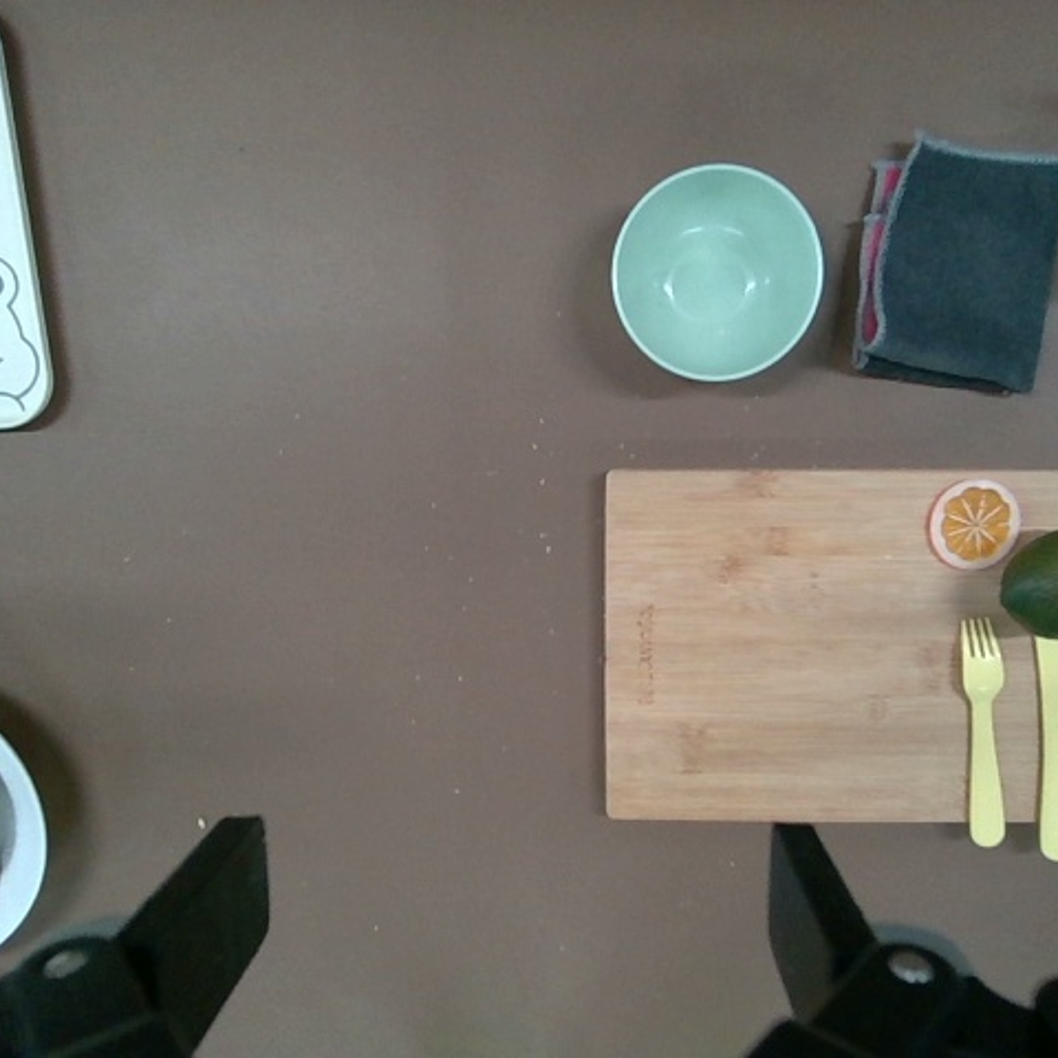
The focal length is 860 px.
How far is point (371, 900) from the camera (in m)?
0.61
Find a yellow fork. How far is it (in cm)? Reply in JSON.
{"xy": [981, 662], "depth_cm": 54.2}
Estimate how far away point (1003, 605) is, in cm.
51.6
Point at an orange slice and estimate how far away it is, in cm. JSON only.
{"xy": [977, 519], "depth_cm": 53.4}
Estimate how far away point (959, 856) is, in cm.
58.7
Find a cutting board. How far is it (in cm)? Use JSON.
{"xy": [785, 607], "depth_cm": 55.2}
